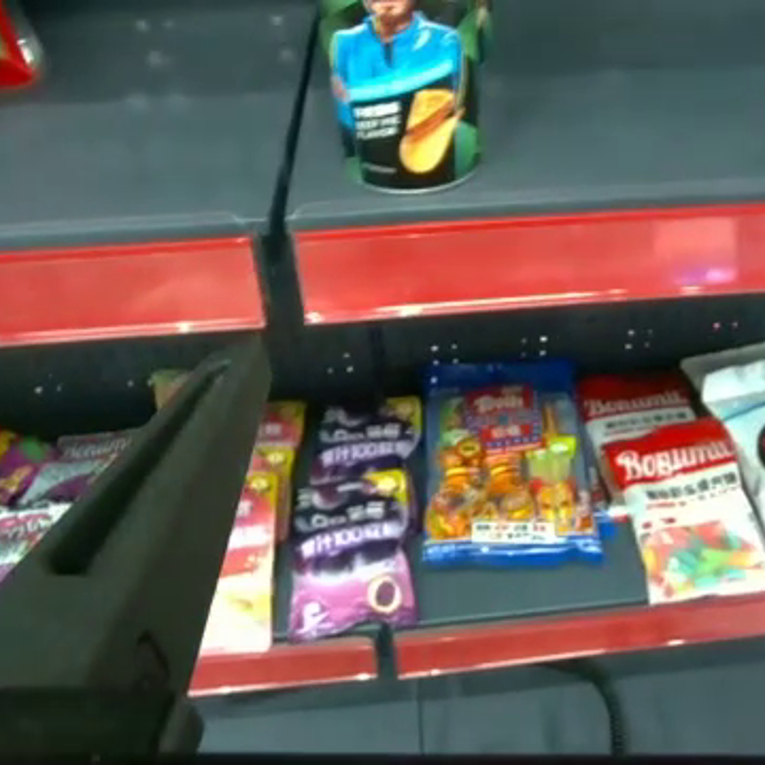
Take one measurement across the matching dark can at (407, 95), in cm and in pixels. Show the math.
True span ~ 6.1 cm
Endpoints: (334, 95), (479, 95)
Span in the image = 479 - 334 = 145 px
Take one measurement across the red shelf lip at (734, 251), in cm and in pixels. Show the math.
True span ~ 3.9 cm
Endpoints: (731, 205), (737, 292)
Span in the image = sqrt((737 - 731)**2 + (292 - 205)**2) = 87 px
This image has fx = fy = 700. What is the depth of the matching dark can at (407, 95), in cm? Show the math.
Depth = focal length * true span / span in the image = 700 * 6.1 / 145 = 29.4 cm
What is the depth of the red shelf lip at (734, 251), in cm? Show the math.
Depth = focal length * true span / span in the image = 700 * 3.9 / 87 = 31.4 cm
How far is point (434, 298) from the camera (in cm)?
30.9
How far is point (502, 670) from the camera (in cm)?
97.0
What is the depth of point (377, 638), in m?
0.607
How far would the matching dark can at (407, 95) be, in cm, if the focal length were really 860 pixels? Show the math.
Depth = focal length * true span / span in the image = 860 * 6.1 / 145 = 36.2 cm
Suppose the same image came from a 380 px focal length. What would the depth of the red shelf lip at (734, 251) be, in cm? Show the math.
Depth = focal length * true span / span in the image = 380 * 3.9 / 87 = 17.0 cm
